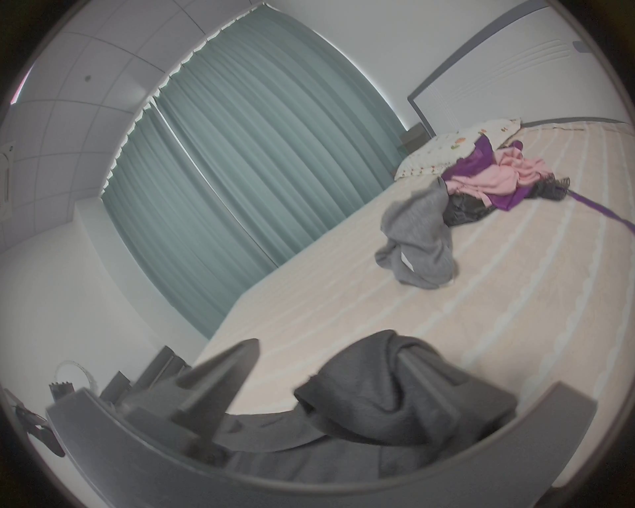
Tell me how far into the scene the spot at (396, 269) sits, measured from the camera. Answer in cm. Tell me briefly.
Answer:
Looks like 32.0 centimeters.
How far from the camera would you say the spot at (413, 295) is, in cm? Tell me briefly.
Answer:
Looks like 27.0 centimeters.
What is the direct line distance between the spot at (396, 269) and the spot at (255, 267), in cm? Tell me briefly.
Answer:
Best guess: 154.5 centimeters.
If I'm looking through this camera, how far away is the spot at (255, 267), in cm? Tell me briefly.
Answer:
About 165.5 centimeters from the camera.
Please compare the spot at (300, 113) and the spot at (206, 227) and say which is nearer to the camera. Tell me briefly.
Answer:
The spot at (300, 113) is in front.
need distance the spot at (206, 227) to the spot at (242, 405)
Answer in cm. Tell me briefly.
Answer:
Approximately 166.2 centimeters.
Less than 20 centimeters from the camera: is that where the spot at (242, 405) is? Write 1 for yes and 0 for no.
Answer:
0
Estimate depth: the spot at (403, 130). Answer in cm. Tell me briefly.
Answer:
It's about 121.5 centimeters away.
